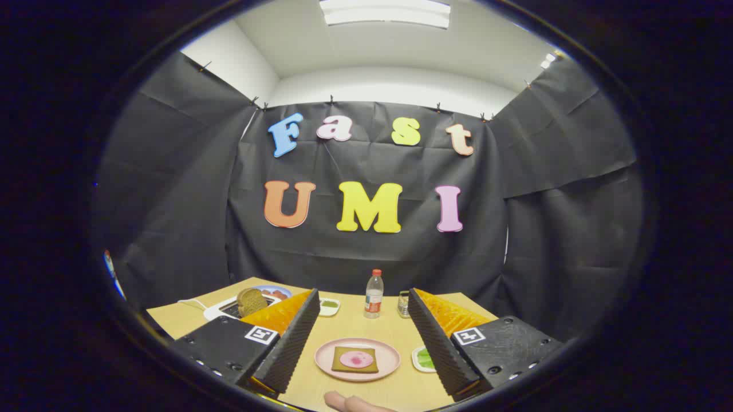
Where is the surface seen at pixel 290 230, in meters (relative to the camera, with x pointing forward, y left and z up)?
(0.974, 0.462, -0.134)

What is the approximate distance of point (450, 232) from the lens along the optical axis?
3.252ft

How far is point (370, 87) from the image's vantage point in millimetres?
1151

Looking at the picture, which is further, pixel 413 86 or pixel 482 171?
pixel 413 86

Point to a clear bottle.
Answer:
[373, 295]

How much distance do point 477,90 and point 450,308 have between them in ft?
6.43

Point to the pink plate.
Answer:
[343, 369]

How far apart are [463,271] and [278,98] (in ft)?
6.82

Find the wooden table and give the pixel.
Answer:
(395, 389)

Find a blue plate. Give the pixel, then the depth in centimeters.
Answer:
(275,291), 66.6 centimeters

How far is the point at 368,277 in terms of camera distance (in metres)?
0.95

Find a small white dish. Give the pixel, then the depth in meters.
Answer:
(329, 307), 0.624 meters

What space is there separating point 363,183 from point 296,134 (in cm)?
61.3

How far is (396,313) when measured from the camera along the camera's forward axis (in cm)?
62.7

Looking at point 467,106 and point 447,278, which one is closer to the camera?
point 447,278

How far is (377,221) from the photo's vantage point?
1.02m

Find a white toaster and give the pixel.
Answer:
[220,311]

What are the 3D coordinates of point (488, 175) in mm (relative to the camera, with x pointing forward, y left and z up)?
(980, -736, 250)

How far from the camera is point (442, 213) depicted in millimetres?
1008

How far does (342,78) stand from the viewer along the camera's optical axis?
3.872 feet

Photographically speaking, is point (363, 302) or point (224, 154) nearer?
point (363, 302)

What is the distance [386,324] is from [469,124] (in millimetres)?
1450

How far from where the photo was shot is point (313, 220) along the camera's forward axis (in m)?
1.00
